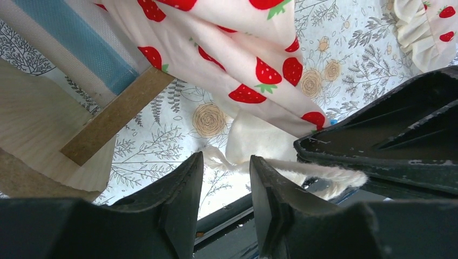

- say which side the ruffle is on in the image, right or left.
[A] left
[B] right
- B
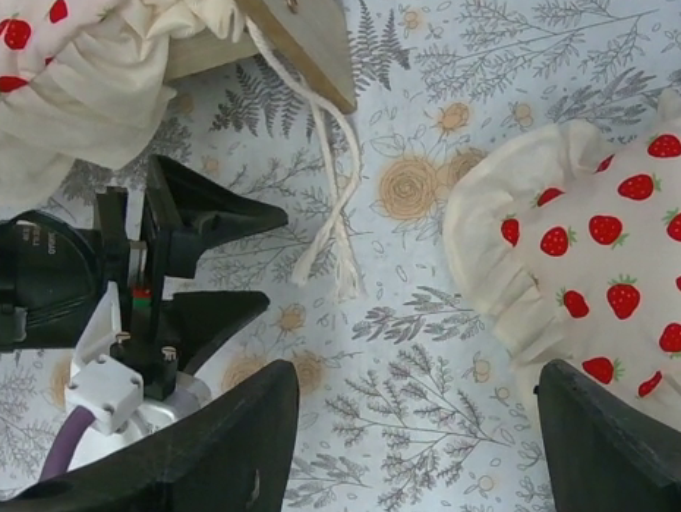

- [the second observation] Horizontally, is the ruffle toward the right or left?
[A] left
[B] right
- A
